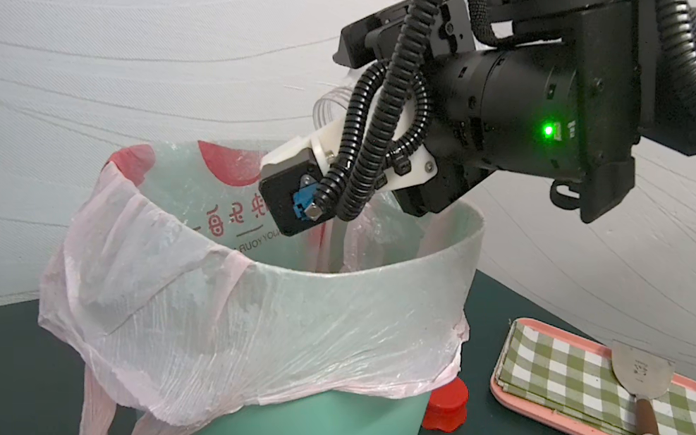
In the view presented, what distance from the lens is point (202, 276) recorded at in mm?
237

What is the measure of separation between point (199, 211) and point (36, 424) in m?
0.269

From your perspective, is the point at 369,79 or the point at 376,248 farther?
the point at 376,248

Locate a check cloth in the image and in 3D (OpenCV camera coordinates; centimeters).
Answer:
(570, 383), at (29.9, 20.8, 58.0)

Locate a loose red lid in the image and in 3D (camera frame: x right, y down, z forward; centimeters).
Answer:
[446, 404], at (10.6, 18.6, 48.1)

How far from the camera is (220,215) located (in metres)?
0.358

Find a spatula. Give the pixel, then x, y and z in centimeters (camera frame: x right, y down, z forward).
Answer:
(641, 376), at (41.2, 20.8, 59.1)

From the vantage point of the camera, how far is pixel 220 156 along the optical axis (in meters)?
0.358

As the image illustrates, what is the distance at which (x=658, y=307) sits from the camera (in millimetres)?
673

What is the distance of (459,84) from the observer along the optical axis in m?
0.224

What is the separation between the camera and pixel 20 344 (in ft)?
1.838

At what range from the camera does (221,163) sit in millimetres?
359

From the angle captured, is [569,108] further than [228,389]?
No

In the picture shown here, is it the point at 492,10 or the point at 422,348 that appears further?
the point at 422,348

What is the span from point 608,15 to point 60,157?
0.603m

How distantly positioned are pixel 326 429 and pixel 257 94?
1.772 ft

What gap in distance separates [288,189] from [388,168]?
53 millimetres

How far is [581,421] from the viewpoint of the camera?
0.515 meters

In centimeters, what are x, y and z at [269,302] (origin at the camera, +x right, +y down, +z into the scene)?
(-3.4, 3.7, 22.7)

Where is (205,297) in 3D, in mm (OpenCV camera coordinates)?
(-65, 36, 238)
